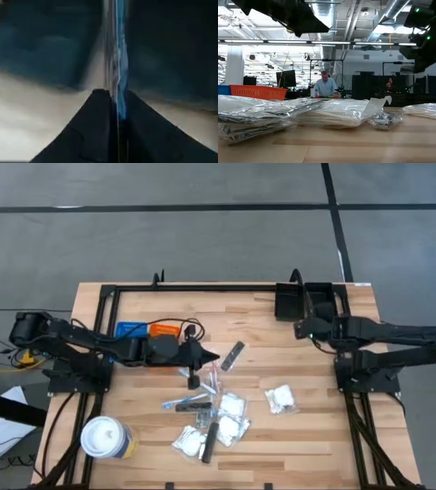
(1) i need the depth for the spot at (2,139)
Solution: Approx. 0.226m.
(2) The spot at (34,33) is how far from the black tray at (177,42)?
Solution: Approx. 0.132m.
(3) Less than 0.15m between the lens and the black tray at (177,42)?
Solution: No.
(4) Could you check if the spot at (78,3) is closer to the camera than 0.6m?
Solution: Yes.
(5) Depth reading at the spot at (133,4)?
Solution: Approx. 0.285m.
